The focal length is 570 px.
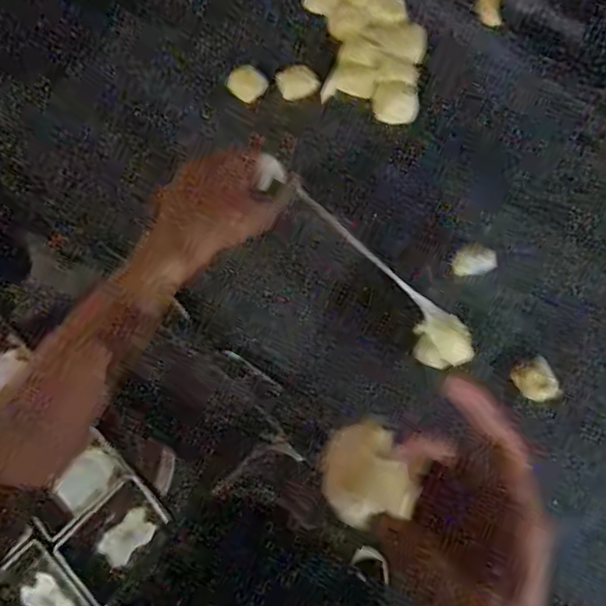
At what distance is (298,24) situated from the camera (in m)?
0.695

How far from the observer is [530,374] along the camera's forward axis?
1.864ft

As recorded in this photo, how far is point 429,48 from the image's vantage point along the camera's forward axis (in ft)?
2.300

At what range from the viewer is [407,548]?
326mm

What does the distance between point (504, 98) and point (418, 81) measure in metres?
0.104

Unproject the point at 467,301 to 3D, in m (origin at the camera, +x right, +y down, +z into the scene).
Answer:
(0.172, -0.001, 0.592)

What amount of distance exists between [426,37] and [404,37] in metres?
0.026

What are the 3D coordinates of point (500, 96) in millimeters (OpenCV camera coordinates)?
(234, -243, 674)

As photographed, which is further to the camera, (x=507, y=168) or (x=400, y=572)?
(x=507, y=168)

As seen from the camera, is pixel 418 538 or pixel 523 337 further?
pixel 523 337

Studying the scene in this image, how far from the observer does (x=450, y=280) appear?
1.981 ft

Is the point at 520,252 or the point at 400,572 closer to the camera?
the point at 400,572

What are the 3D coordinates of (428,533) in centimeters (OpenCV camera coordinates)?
(7.3, 13.4, 32.5)

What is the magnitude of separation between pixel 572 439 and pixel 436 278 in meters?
0.207

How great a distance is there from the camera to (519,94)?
2.199ft

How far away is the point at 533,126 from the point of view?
658mm

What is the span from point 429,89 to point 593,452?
0.438 metres

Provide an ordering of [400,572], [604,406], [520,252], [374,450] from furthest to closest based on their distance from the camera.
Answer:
[520,252] → [604,406] → [400,572] → [374,450]

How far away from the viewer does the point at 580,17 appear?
656 mm

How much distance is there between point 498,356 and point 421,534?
29.9 cm

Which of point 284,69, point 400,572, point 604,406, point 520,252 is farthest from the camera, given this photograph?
point 284,69

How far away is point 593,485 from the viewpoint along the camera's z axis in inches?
20.04

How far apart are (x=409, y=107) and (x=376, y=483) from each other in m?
0.501
